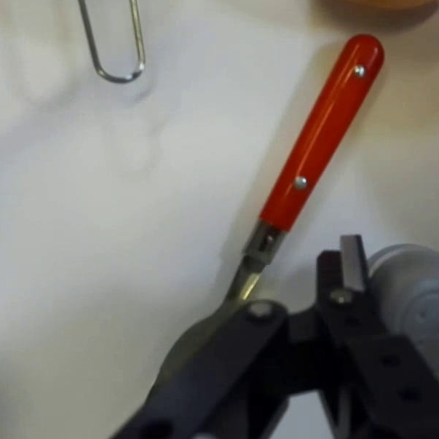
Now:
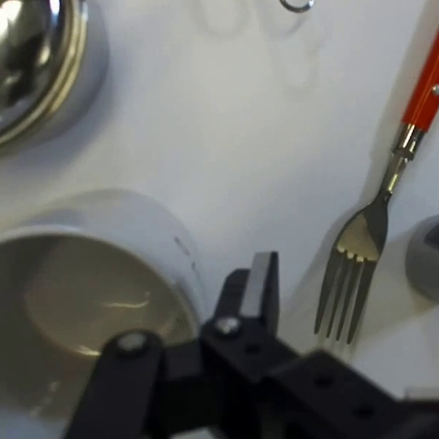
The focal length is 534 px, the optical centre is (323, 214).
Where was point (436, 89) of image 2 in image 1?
[299, 182]
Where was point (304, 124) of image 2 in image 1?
[138, 214]
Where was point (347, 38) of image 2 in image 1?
[199, 117]
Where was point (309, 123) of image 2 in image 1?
[145, 213]
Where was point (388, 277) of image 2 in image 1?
hidden
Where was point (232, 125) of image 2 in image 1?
[46, 210]
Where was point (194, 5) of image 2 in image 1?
[10, 69]
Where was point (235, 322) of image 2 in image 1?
on the gripper
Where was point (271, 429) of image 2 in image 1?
on the gripper
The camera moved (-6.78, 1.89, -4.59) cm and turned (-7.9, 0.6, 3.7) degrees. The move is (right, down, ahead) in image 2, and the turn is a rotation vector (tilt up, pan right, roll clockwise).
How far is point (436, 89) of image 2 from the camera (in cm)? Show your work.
In image 1: (299, 182)
Lens distortion: small
Corrected for the turn = (299, 182) rotated by (7.9, -0.6, -3.7) degrees = (288, 109)
Shift in x = 288 - 436 = -148 px
Pixels from centre = 288 - 323 = -35 px
Depth = (focal length · move right - pixels from centre · move ahead) / shift = (534 · (-6.78) - (-35) · (-4.59)) / (-148) = (-3620.52 - 160.65) / (-148) = -3781.17 / (-148) = 25.5 cm
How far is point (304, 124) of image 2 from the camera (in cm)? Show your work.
In image 1: (138, 214)
Lens distortion: small
Corrected for the turn = (138, 214) rotated by (7.9, -0.6, -3.7) degrees = (128, 152)
Shift in x = 128 - 304 = -176 px
Pixels from centre = 128 - 323 = -195 px
Depth = (focal length · move right - pixels from centre · move ahead) / shift = (534 · (-6.78) - (-195) · (-4.59)) / (-176) = (-3620.52 - 895.05) / (-176) = -4515.57 / (-176) = 25.7 cm
